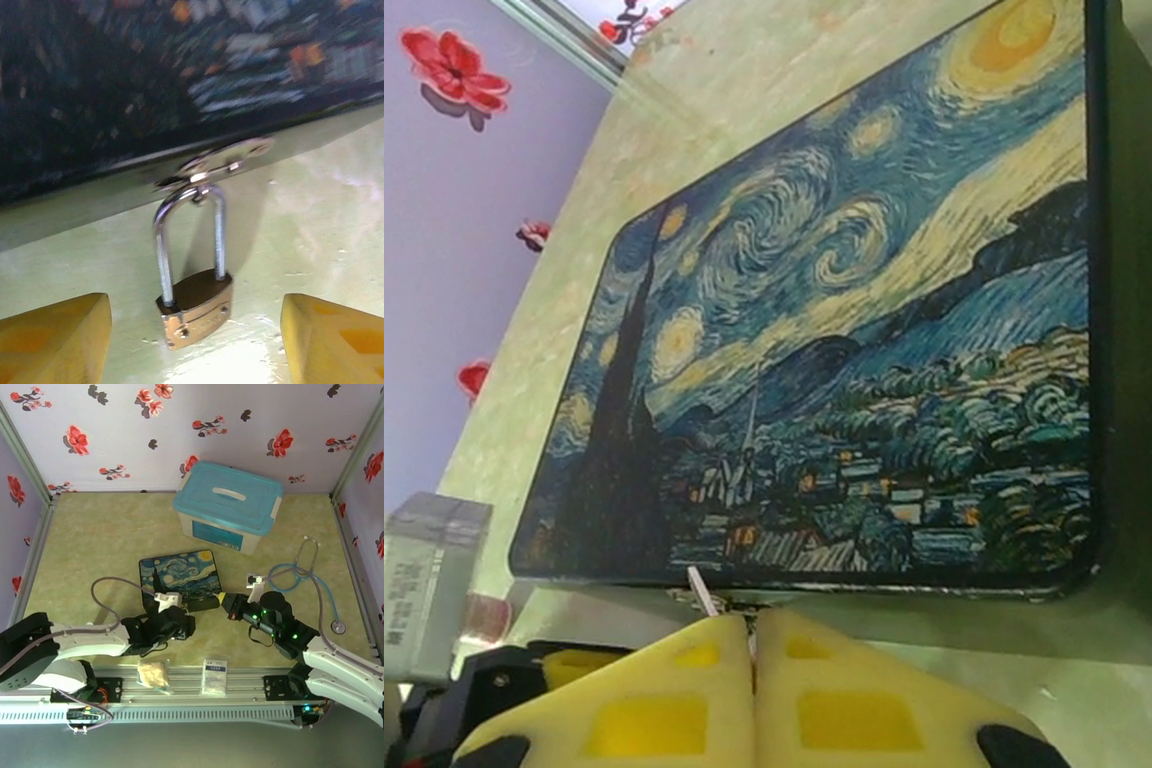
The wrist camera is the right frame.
1. Estimate the distance between the camera and the dark blue box seen at (883,330).
Roughly 195 millimetres from the viewpoint.
2. How much distance lies between the point at (500,440) and the dark blue box seen at (883,330), point to point?
Just about 480 millimetres.
3. Which is at less depth: the point at (952,401) or the point at (660,283)?
The point at (952,401) is nearer.
4. The point at (500,440) closer than 1300 millimetres to the lens? Yes or no?
Yes.
5. I'm trying to figure out how much farther back the point at (723,30) is than the point at (438,642). Any idea?
By about 448 millimetres.
6. Tell me how far it is between the point at (723,30) and the point at (1101,136).
Roughly 529 millimetres.
7. How far does the camera sit from the point at (1101,136)?
171 millimetres, roughly.
